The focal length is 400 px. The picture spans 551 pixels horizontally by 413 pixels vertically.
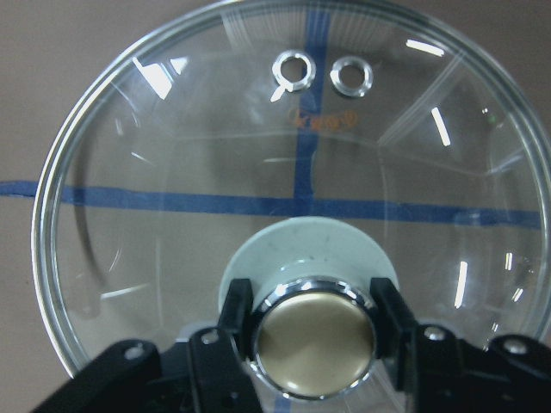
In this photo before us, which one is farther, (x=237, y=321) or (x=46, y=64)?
(x=46, y=64)

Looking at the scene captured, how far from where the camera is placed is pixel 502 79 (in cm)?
17.6

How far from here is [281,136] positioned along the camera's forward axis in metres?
0.189

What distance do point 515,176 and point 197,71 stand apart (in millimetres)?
158

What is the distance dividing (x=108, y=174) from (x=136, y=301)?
0.072 metres

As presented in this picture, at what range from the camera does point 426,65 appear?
178 millimetres

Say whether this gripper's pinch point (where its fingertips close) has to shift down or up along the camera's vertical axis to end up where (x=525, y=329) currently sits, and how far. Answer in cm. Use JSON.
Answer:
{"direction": "down", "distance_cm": 2.9}

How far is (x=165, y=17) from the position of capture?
6.75 inches

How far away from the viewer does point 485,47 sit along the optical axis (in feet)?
0.578

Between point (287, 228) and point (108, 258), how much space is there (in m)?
0.114

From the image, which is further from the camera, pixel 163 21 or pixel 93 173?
pixel 93 173

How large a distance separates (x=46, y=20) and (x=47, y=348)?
0.577 feet

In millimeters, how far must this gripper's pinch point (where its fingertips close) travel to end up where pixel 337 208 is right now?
59

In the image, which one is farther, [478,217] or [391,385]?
[478,217]

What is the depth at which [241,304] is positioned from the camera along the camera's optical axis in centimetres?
13.3

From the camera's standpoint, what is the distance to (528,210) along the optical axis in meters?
0.201

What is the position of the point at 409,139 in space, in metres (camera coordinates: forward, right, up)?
(0.190, 0.060, 0.031)

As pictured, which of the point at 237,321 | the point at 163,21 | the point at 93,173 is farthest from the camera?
the point at 93,173

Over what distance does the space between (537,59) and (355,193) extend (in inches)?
3.92

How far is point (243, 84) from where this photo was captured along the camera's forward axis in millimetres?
180

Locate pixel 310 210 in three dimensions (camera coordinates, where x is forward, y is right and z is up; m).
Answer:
(0.202, 0.014, -0.003)

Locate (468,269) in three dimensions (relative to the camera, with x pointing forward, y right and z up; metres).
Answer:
(0.214, 0.099, -0.034)

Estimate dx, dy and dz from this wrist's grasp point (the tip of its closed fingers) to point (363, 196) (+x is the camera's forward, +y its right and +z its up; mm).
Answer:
(41, 29, 43)

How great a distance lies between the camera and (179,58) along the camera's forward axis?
17.6 cm

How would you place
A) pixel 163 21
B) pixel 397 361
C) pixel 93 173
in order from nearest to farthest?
pixel 397 361
pixel 163 21
pixel 93 173

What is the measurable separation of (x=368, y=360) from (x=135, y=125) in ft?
0.464

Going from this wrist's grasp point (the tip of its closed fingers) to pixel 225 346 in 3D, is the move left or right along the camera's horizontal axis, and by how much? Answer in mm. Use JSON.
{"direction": "left", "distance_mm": 27}
